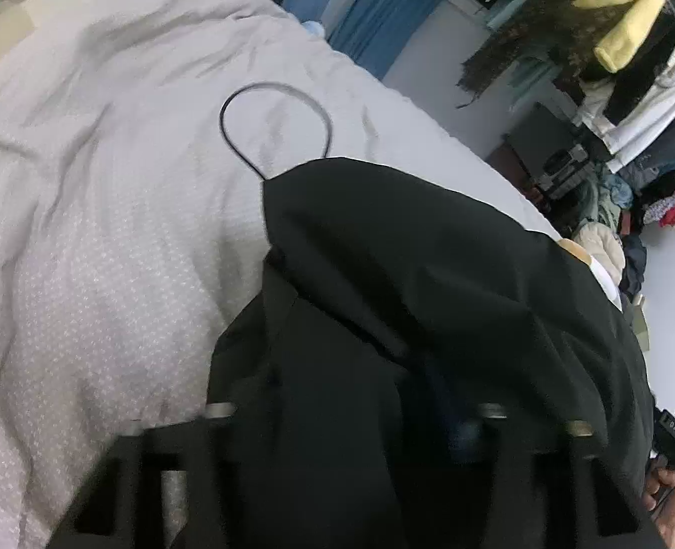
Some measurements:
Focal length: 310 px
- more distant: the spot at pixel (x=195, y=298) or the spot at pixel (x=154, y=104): The spot at pixel (x=154, y=104).
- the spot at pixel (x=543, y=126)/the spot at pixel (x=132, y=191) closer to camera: The spot at pixel (x=132, y=191).
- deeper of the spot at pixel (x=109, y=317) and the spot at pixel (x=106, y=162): The spot at pixel (x=106, y=162).
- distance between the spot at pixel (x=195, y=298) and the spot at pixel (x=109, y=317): 0.06 metres.
